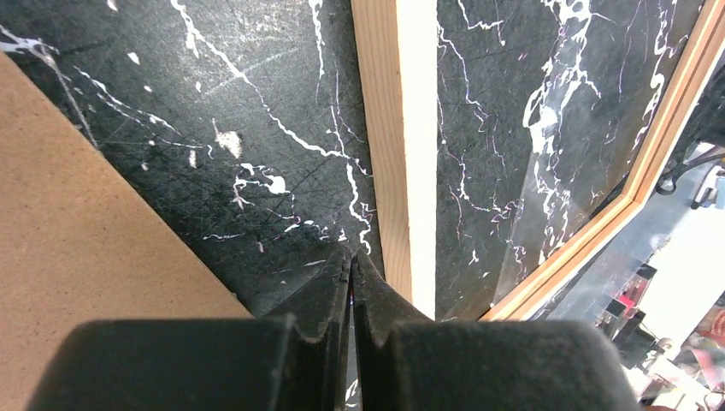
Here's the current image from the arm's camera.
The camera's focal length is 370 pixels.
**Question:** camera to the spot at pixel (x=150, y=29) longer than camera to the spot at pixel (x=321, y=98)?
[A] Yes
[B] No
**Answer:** B

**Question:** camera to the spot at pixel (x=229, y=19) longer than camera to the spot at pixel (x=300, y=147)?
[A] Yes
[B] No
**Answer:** B

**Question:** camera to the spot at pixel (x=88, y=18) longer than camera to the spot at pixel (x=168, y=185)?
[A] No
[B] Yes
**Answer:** A

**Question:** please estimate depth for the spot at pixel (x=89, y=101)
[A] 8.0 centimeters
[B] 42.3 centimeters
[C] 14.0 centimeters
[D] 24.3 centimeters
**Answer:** A

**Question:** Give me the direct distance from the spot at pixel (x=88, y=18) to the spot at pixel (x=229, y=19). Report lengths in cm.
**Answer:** 2.9 centimeters

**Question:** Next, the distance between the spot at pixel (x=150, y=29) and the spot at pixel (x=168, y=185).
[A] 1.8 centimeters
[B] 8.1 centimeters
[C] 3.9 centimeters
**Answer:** C

